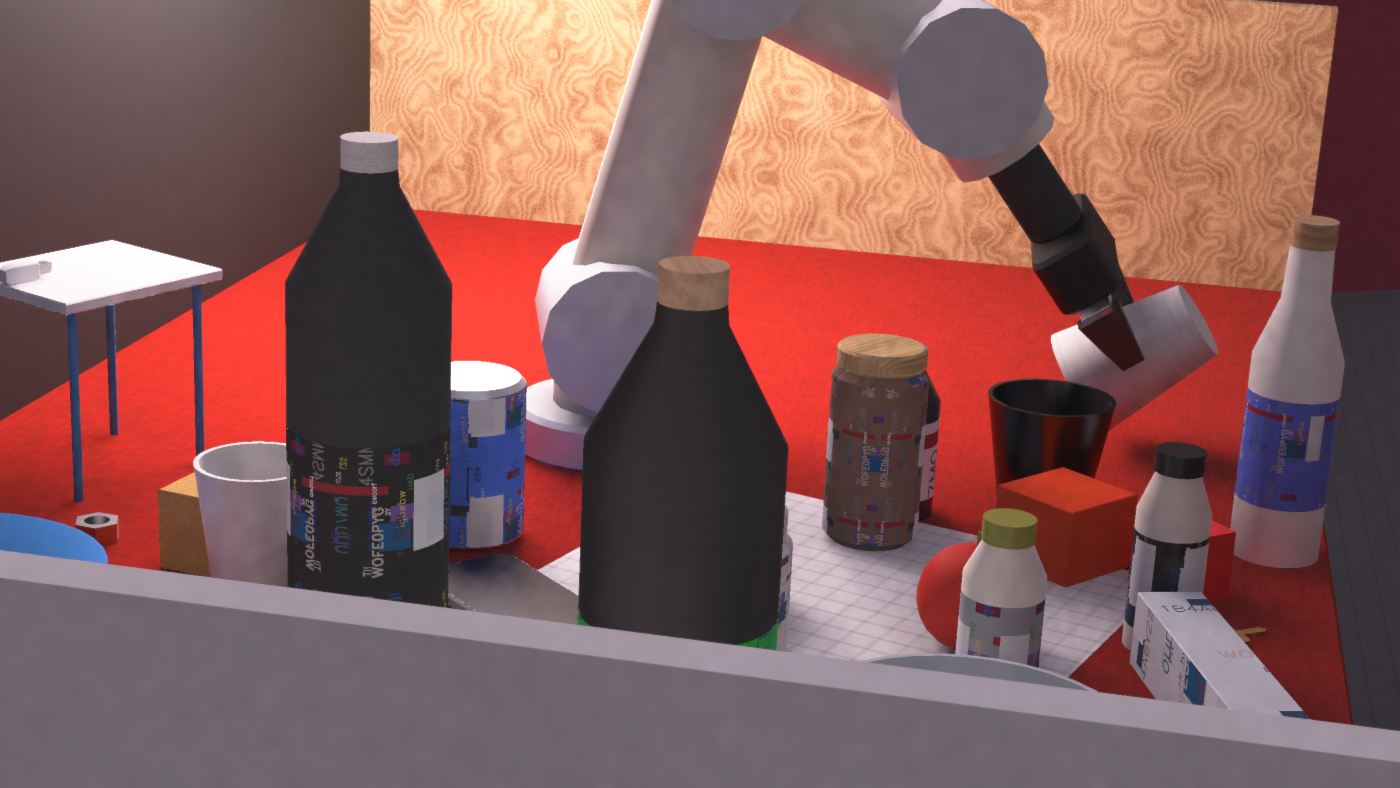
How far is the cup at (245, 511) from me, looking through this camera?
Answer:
approximately 132 cm
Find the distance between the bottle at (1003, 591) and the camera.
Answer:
approximately 124 cm
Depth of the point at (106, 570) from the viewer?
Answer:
approximately 68 cm
